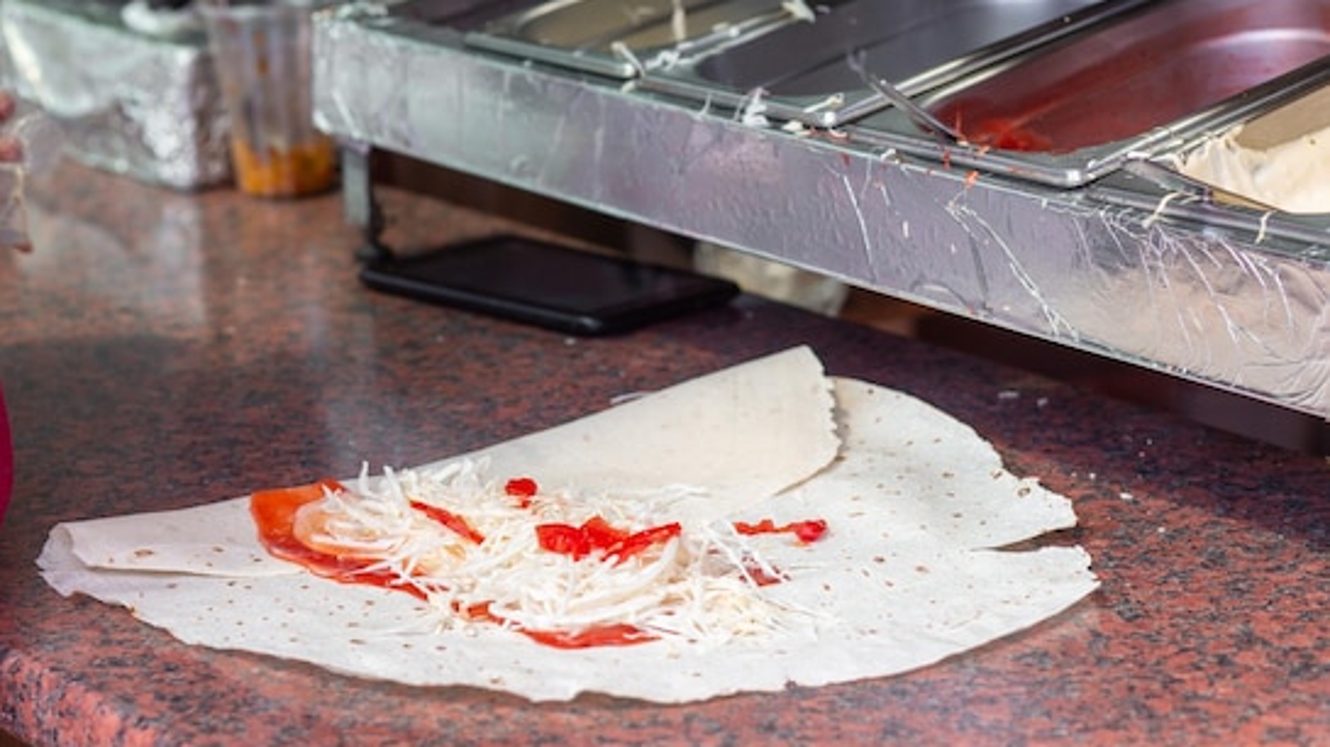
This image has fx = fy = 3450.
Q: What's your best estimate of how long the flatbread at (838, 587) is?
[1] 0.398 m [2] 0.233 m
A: 1
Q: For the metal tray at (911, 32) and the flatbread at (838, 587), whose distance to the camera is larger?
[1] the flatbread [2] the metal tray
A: 2
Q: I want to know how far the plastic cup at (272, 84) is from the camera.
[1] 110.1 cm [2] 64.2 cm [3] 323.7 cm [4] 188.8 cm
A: 4
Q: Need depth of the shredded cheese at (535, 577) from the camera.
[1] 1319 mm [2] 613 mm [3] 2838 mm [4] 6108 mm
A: 1
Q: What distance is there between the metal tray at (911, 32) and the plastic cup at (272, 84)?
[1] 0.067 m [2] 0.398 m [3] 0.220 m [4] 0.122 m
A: 2
